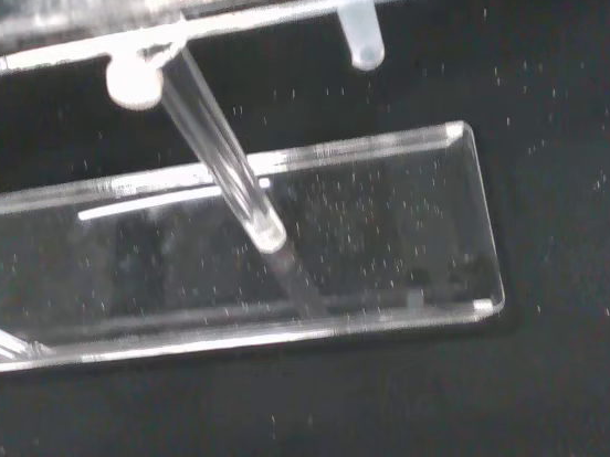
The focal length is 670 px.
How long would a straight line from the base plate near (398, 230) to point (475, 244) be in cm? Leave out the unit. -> 3.5
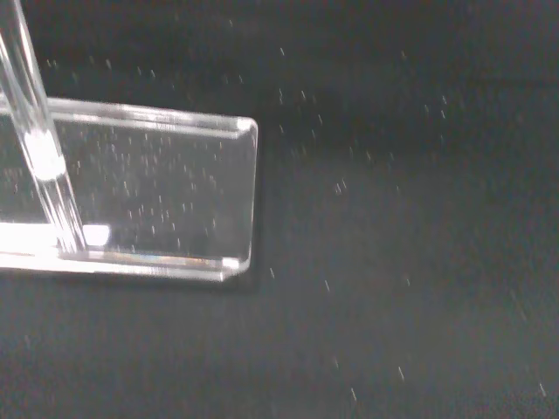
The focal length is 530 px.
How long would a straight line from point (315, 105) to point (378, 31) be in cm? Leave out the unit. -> 9.5
